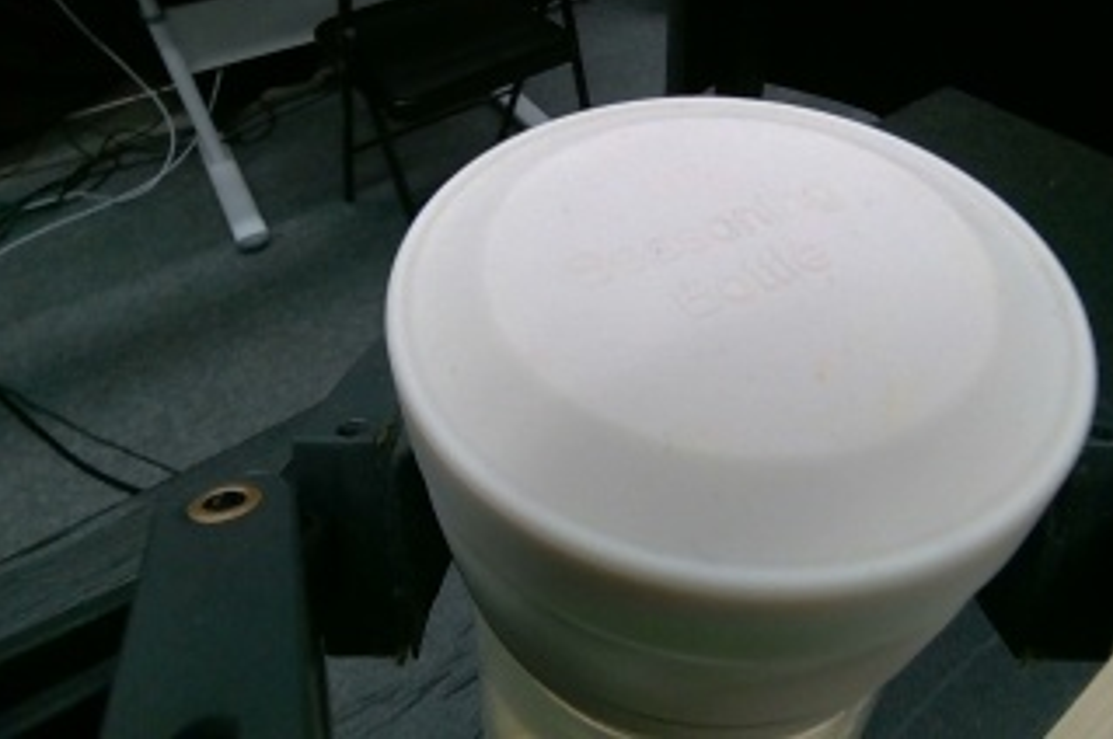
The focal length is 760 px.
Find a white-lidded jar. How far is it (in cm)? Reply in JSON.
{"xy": [741, 346], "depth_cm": 6.6}
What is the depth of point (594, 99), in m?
2.147
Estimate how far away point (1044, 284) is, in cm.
7.3
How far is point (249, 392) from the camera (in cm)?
149.9
